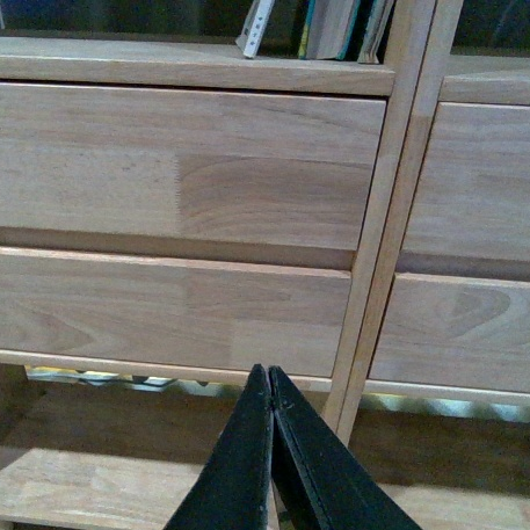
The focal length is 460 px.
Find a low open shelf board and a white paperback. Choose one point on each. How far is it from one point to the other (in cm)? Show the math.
Low open shelf board: at (85, 488), depth ≈ 75.7 cm
White paperback: at (256, 28), depth ≈ 36.5 cm
Gap in the image plane ≈ 59.5 cm
Depth gap = 75.7 - 36.5 = 39.2 cm
Straight-line distance = sqrt(gap in the image plane^2 + depth gap^2) = sqrt(59.5^2 + 39.2^2) = 71.3 cm
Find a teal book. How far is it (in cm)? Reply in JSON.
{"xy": [338, 28], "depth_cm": 37.3}
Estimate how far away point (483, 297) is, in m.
0.433
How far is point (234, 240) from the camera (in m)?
0.421
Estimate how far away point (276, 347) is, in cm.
48.4
